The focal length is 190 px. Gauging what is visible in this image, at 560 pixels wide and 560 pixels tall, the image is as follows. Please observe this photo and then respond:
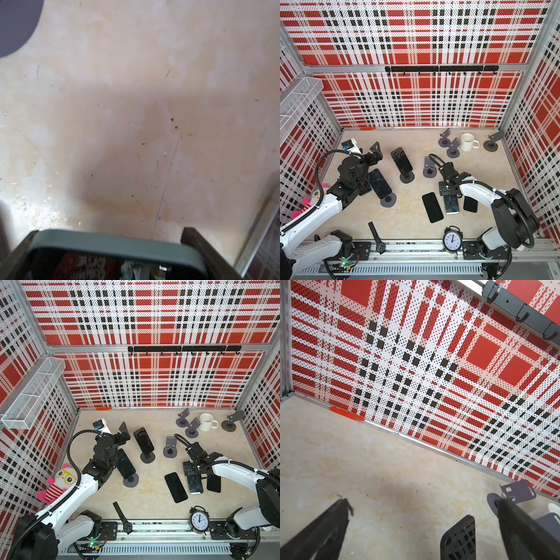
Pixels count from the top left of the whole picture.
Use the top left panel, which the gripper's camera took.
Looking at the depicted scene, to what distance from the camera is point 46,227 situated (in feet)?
0.39

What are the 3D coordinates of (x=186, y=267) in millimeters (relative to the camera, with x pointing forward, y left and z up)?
(69, -15, -42)

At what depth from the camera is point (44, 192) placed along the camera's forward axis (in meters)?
0.12

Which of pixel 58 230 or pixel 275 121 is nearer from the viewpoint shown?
pixel 58 230

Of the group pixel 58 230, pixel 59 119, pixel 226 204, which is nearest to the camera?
pixel 58 230

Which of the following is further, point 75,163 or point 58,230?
point 75,163

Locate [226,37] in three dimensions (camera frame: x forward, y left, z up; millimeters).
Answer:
(123, -52, 59)

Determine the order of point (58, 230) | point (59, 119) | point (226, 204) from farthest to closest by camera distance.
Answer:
point (226, 204) → point (59, 119) → point (58, 230)

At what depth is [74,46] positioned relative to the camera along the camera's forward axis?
0.11 meters

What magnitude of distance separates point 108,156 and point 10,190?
0.07m

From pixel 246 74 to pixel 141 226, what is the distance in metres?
0.11

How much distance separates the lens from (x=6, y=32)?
4.07 inches

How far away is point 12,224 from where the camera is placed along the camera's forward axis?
11.7cm

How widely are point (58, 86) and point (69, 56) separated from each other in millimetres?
19

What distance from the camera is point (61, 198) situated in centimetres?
11.9

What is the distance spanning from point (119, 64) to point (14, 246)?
0.13 m

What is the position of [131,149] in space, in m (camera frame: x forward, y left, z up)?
(0.122, 0.006, -0.006)

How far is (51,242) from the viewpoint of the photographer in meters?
0.07

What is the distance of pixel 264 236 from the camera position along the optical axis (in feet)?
0.43

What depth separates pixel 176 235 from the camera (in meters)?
0.13

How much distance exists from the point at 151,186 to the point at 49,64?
0.322ft

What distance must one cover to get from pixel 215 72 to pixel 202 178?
0.207 ft

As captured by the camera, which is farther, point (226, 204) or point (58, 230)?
point (226, 204)
